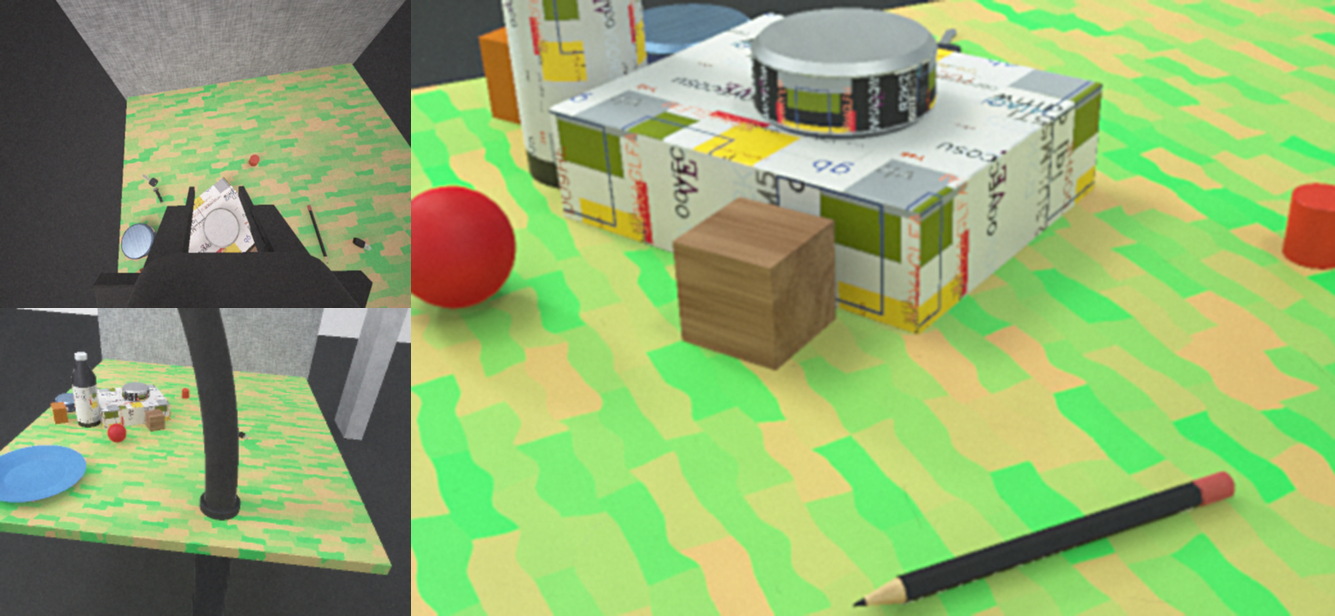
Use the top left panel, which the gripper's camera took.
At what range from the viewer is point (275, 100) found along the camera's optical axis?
0.639 metres

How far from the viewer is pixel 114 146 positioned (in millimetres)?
1328

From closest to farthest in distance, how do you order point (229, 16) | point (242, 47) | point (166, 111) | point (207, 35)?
point (229, 16) < point (207, 35) < point (242, 47) < point (166, 111)

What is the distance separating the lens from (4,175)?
128.1cm

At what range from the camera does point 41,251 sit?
1060 millimetres

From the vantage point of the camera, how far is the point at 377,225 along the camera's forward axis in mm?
457

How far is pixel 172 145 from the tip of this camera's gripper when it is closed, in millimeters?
451

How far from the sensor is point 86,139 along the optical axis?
1.369 m

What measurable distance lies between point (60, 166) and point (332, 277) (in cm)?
166.9

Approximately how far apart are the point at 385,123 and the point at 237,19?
23.16 inches

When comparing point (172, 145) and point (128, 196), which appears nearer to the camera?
point (128, 196)

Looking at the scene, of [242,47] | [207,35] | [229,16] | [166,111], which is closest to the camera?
[229,16]

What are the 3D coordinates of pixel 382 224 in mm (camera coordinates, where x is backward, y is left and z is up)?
(-457, -470, -189)

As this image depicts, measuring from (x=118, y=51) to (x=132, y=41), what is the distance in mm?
57

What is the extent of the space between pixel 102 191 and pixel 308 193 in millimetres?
1235

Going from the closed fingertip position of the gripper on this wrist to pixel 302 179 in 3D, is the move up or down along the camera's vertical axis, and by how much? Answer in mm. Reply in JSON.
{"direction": "down", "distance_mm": 42}

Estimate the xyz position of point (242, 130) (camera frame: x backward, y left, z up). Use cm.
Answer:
(-59.5, -12.9, 7.9)

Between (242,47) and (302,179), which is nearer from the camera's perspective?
(302,179)

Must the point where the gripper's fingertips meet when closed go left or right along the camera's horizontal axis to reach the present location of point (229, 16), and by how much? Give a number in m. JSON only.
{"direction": "right", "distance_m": 0.055}

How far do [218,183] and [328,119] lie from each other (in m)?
0.454

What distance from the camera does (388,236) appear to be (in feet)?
1.460

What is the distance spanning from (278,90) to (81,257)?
1394mm

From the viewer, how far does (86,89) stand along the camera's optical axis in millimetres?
1588

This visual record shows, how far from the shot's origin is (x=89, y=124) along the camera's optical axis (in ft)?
4.675

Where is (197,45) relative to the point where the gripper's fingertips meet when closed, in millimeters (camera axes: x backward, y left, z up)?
(-379, 37, 373)

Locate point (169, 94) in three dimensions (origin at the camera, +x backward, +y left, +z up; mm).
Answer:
(-682, 142, 237)
